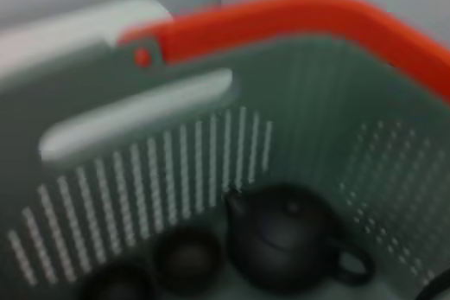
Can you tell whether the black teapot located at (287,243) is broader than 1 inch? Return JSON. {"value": true}
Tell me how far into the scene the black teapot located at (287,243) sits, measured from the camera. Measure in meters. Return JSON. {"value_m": 0.339}
